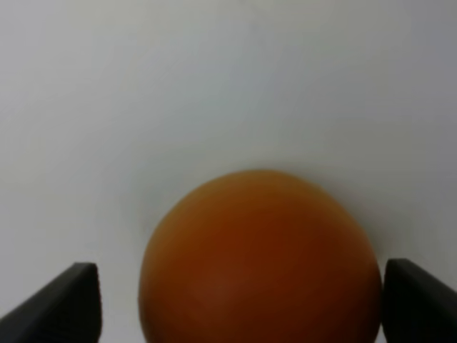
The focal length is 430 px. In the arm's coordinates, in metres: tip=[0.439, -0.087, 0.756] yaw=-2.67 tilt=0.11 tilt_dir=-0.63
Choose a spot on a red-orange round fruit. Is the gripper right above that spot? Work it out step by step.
Red-orange round fruit: at (260, 258)
Going straight down, the gripper lands at: (244, 285)
Offset right in the picture ≈ 0.004 m
Offset up in the picture ≈ 0.016 m
Picture right, in the arm's axes = (cos(yaw), sin(yaw)) = (cos(-2.67), sin(-2.67)) = (-0.891, -0.454)
Picture up, in the arm's axes = (-sin(yaw), cos(yaw)) = (0.454, -0.891)
Move = offset right × picture right + offset up × picture up = 0.004 × (-0.891, -0.454) + 0.016 × (0.454, -0.891) = (0.004, -0.016) m
Target = tip + move = (0.439, -0.087) + (0.004, -0.016) = (0.443, -0.103) m
Length of the move = √(0.004² + (-0.016)²) = 0.016 m
Lined up (within 0.02 m)? 0.016 < 0.02, so yes
